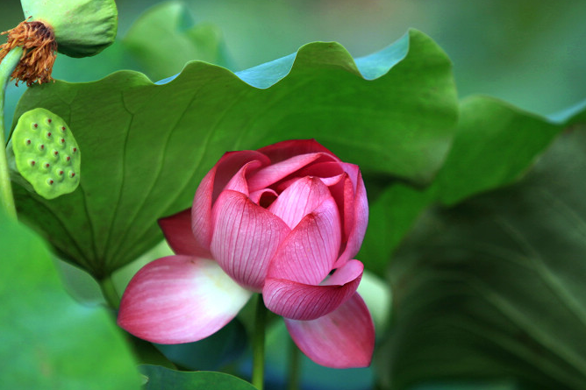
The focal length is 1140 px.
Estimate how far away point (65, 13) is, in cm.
75.9
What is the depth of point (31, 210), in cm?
82.9
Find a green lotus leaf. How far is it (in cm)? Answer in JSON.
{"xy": [225, 118], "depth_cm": 87.3}
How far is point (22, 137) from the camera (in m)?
0.748
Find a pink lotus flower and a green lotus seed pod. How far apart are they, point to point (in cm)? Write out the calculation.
Pink lotus flower: at (266, 254), depth ≈ 74.0 cm
Green lotus seed pod: at (70, 4), depth ≈ 75.9 cm
Difference across the image ≈ 21.1 cm
Depth difference = 75.9 - 74.0 = 1.9 cm
Straight-line distance = √(difference across the image² + depth difference²) = √(21.1² + 1.9²) = 21.2 cm
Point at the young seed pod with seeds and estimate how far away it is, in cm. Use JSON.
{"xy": [46, 153], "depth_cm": 75.9}
